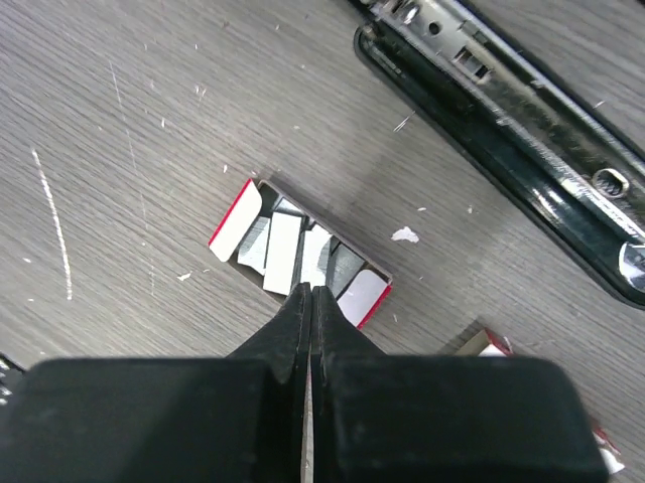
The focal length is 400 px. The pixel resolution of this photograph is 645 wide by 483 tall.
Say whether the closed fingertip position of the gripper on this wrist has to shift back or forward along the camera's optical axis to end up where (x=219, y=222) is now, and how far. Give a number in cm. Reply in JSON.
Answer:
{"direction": "forward", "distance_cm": 3.2}

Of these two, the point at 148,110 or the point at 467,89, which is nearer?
the point at 467,89

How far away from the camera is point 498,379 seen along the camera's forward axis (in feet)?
0.108

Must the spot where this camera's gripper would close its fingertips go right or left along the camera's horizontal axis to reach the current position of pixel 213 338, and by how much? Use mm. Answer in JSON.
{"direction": "left", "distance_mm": 50}

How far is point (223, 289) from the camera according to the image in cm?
19.0

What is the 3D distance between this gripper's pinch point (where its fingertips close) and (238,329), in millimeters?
62

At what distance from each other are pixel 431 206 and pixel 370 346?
0.087 metres

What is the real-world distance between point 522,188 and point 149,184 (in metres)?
0.158

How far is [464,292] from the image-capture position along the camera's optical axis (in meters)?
0.166

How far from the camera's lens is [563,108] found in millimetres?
117

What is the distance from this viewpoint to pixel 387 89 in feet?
0.498

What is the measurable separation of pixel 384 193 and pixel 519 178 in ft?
0.164

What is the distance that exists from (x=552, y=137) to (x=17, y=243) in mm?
251

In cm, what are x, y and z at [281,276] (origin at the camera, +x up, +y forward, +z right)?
(-1.3, 16.8, -1.5)

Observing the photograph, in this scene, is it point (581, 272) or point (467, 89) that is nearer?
point (467, 89)

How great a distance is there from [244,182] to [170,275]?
0.201 ft

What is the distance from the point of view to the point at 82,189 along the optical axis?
192mm

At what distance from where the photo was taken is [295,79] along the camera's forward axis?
6.23 inches

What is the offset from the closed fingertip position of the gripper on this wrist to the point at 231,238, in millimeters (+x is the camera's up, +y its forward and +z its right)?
(21, 16, -34)

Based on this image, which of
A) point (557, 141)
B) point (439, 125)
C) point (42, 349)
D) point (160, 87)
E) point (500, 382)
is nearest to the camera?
point (500, 382)

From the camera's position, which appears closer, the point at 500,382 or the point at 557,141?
the point at 500,382

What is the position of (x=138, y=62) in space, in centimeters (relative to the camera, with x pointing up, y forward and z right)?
(8.0, 17.0, -7.7)

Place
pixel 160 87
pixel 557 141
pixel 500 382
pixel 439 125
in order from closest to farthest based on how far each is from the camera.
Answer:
pixel 500 382 → pixel 557 141 → pixel 439 125 → pixel 160 87

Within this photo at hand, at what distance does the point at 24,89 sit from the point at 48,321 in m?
0.122

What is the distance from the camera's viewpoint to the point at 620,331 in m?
0.156

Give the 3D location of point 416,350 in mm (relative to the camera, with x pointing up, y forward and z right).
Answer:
(-47, 177, 45)

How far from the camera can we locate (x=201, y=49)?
16.3 cm
